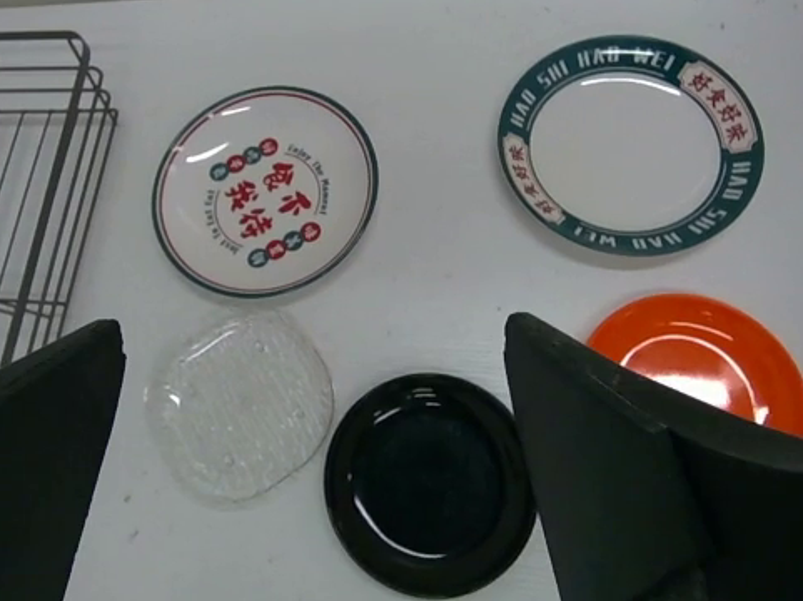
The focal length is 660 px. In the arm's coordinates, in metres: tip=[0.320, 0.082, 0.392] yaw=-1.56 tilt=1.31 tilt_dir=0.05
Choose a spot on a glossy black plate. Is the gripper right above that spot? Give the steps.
Glossy black plate: pixel (426, 481)
Where the gripper would land: (418, 477)
Gap right in the image ≈ 0.005 m
Gap up in the image ≈ -0.002 m
Image right, in the arm's axes = (cos(yaw), sin(yaw)) = (cos(-1.56), sin(-1.56)) = (0.011, -1.000)
Image up, in the arm's axes = (-sin(yaw), cos(yaw)) = (1.000, 0.011)
Move = gap right * image right + gap up * image up = 0.005 * (0.011, -1.000) + (-0.002) * (1.000, 0.011) = (-0.002, -0.005) m
Goal = tip + move = (0.320, 0.082) + (-0.002, -0.005) = (0.318, 0.077) m
Length of the move = sqrt((-0.002)^2 + (-0.005)^2) = 0.005 m
Lined up (within 0.02 m)? 0.005 < 0.02, so yes
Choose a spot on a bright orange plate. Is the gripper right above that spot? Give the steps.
Bright orange plate: pixel (693, 344)
Where the gripper would land: (418, 477)
Gap right in the image ≈ 0.204 m
Gap up in the image ≈ 0.085 m
Image right, in the arm's axes = (cos(yaw), sin(yaw)) = (cos(-1.56), sin(-1.56)) = (0.011, -1.000)
Image up, in the arm's axes = (-sin(yaw), cos(yaw)) = (1.000, 0.011)
Move = gap right * image right + gap up * image up = 0.204 * (0.011, -1.000) + 0.085 * (1.000, 0.011) = (0.087, -0.203) m
Goal = tip + move = (0.320, 0.082) + (0.087, -0.203) = (0.407, -0.121) m
Length of the move = sqrt(0.087^2 + (-0.203)^2) = 0.221 m
Lined up (within 0.02 m)? 0.221 >= 0.02, so no
